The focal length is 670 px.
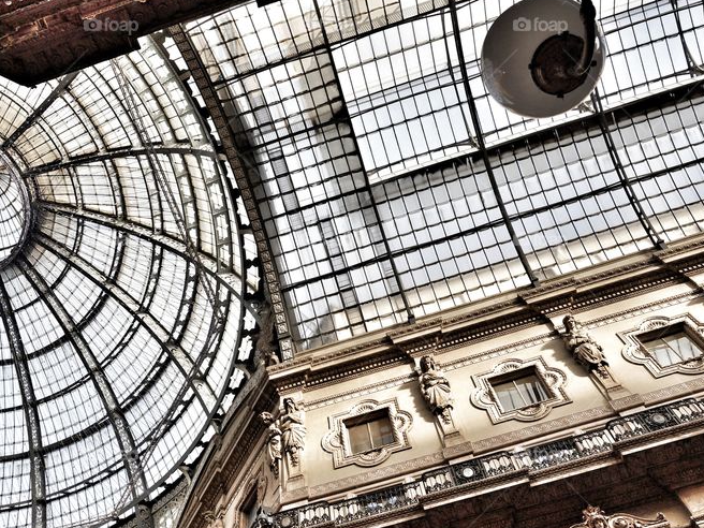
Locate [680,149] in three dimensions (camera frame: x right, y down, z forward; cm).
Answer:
(1032, -360, 2184)

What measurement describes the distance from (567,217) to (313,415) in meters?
10.3

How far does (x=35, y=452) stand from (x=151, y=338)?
28.4ft

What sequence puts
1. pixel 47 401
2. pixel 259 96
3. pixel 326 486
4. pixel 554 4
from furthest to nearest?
pixel 47 401, pixel 259 96, pixel 326 486, pixel 554 4

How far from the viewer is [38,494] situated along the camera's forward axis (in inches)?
1110

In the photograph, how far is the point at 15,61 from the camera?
9211 millimetres

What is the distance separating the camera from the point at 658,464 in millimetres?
13405

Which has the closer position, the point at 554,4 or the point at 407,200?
the point at 554,4

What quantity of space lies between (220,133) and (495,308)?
32.3 ft

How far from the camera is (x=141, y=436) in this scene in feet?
87.6

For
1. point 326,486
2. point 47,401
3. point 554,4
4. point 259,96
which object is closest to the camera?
point 554,4

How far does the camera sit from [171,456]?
25.4 m

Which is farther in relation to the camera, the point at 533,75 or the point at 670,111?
the point at 670,111

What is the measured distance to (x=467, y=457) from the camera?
15.1 metres

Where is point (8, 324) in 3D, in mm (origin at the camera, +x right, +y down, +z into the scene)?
(-15339, 2708, 28816)

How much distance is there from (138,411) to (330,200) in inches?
488

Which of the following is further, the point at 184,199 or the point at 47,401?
the point at 47,401

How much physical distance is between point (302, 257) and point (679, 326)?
1102cm

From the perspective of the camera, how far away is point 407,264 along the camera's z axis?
862 inches

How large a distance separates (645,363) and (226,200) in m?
13.2

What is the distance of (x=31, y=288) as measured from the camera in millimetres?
28447

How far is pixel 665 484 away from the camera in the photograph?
526 inches

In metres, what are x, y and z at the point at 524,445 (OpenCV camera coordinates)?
(3.74, 3.97, 14.90)
